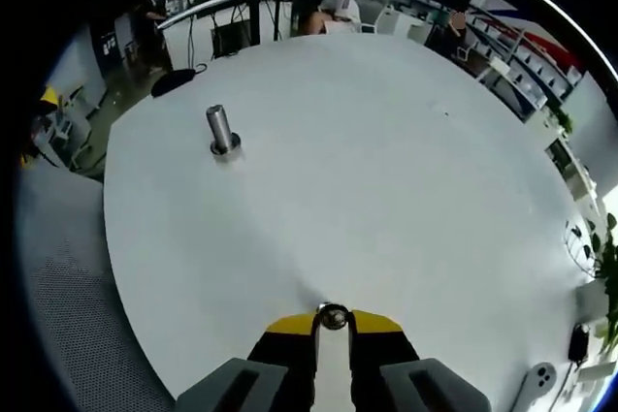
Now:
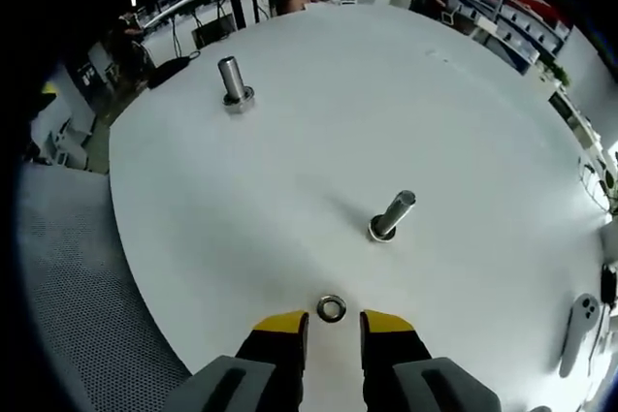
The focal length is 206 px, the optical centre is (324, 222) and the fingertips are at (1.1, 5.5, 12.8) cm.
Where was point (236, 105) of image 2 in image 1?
[222, 155]
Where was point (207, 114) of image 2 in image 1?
[194, 157]
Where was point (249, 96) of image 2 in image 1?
[236, 145]
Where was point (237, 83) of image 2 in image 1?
[224, 133]
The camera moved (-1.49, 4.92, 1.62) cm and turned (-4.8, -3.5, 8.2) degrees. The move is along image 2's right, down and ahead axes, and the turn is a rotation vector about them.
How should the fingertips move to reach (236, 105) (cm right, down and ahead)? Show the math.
Same point in image 1: (222, 155)
Lens distortion: too large to triangulate
Depth ≈ 17.5 cm
Right of the camera ≈ -9.2 cm
Down from the camera ≈ -12.2 cm
Offset = (right, down, depth) - fingertips = (-9.2, -12.2, 17.5) - (1.1, 5.5, 12.8) = (-10.3, -17.7, 4.7) cm
Between the fingers? no
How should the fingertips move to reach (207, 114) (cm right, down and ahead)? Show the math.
Same point in image 1: (194, 157)
Lens distortion: too large to triangulate
Depth ≈ 19.2 cm
Right of the camera ≈ -14.0 cm
Down from the camera ≈ -12.8 cm
Offset = (right, down, depth) - fingertips = (-14.0, -12.8, 19.2) - (1.1, 5.5, 12.8) = (-15.1, -18.3, 6.4) cm
Between the fingers? no
